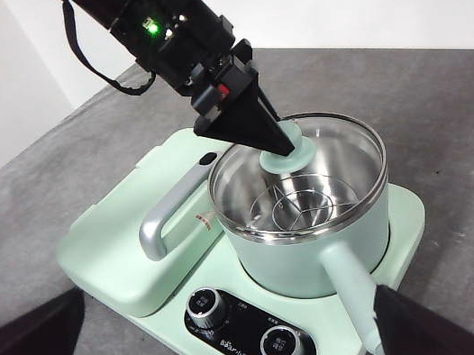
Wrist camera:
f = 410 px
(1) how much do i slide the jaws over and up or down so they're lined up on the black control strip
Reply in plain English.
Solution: Shift it 0.6 cm to the right and 16.9 cm down.
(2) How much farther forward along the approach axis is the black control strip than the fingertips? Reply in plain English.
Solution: Roughly 18.6 cm ahead of the tips.
